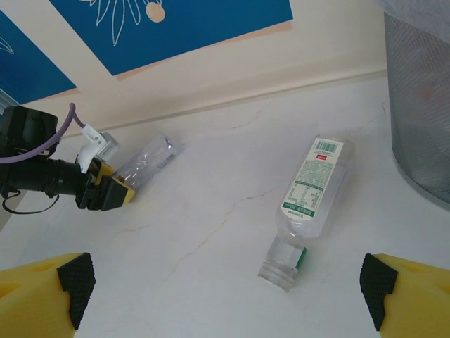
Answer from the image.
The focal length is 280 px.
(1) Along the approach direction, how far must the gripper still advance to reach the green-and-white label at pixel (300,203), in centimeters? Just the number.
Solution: 20.8
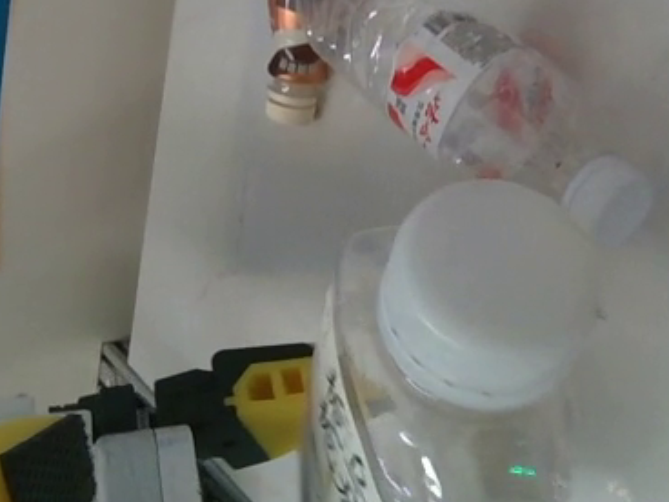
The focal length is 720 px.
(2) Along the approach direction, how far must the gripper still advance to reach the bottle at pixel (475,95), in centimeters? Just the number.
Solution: 20.0
